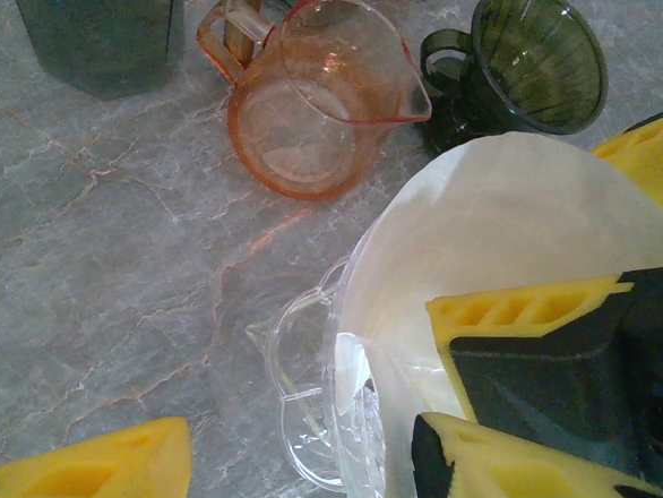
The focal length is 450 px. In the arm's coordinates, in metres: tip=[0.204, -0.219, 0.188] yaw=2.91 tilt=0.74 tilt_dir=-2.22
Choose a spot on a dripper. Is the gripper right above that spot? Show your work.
Dripper: pixel (312, 396)
Spot straight below the gripper: (199, 393)
Error right in the picture ~ 0.071 m
Error up in the picture ~ -0.003 m
Picture right, in the arm's axes = (cos(yaw), sin(yaw)) = (cos(2.91), sin(2.91)) = (-0.973, 0.230)
Picture up, in the arm's axes = (-sin(yaw), cos(yaw)) = (-0.230, -0.973)
Move = error right * picture right + error up * picture up = 0.071 * (-0.973, 0.230) + (-0.003) * (-0.230, -0.973) = (-0.068, 0.019) m
Goal = tip + move = (0.204, -0.219) + (-0.068, 0.019) = (0.136, -0.200) m
Length of the move = sqrt((-0.068)**2 + 0.019**2) = 0.071 m
Lined up (within 0.02 m)? 0.071 >= 0.02, so no
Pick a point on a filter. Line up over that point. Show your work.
Filter: pixel (493, 238)
Spot straight below the gripper: (199, 393)
Error right in the picture ~ 0.058 m
Error up in the picture ~ 0.050 m
Picture right, in the arm's axes = (cos(yaw), sin(yaw)) = (cos(2.91), sin(2.91)) = (-0.973, 0.230)
Picture up, in the arm's axes = (-sin(yaw), cos(yaw)) = (-0.230, -0.973)
Move = error right * picture right + error up * picture up = 0.058 * (-0.973, 0.230) + 0.050 * (-0.230, -0.973) = (-0.068, -0.035) m
Goal = tip + move = (0.204, -0.219) + (-0.068, -0.035) = (0.136, -0.254) m
Length of the move = sqrt((-0.068)**2 + (-0.035)**2) = 0.076 m
Already lined up (within 0.02 m)? 0.076 >= 0.02, so no
